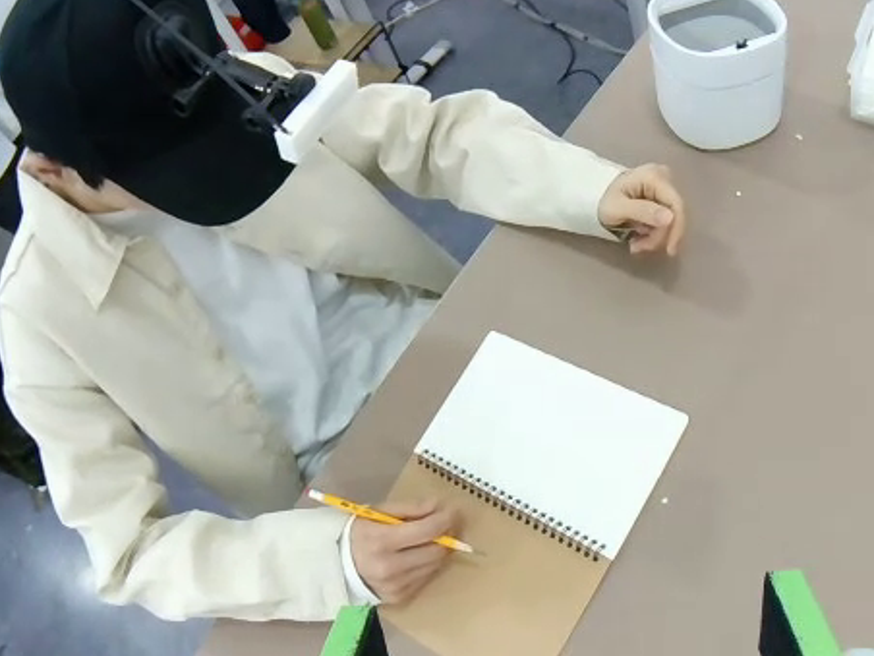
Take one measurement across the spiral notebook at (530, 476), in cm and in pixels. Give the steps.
True span ≈ 28.1 cm
Edge pixels: (434, 651), (589, 371)
Apparent span = √((589 − 434)² + (651 − 371)²) = 320 px
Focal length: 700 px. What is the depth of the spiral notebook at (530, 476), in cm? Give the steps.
Depth = focal length × true span / apparent span = 700 × 28.1 / 320 = 61.5 cm
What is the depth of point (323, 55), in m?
1.82
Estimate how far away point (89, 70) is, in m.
0.35
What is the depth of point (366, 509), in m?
0.57
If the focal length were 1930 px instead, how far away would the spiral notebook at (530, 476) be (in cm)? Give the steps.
Depth = focal length × true span / apparent span = 1930 × 28.1 / 320 = 169.5 cm
